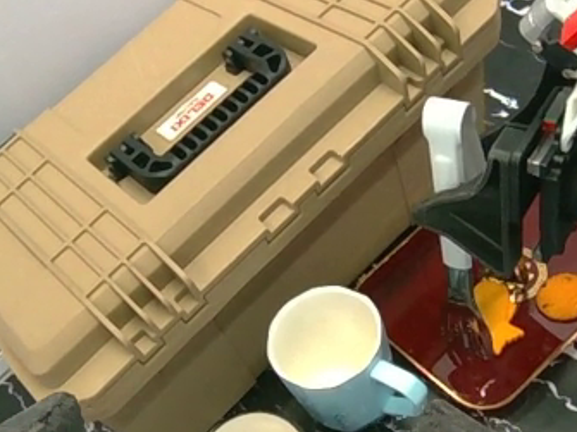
Ignoring how they appear in the image, which is smaller: the blue mug or the tan toolbox seen at (209, 188)?
Answer: The blue mug
Tell me whether the blue mug is left or right of the tan toolbox seen at (209, 188) in the image.
Answer: Right
Relative to the photo, should the tan toolbox seen at (209, 188) be pushed down or up so it arrives at the blue mug?
Answer: Down
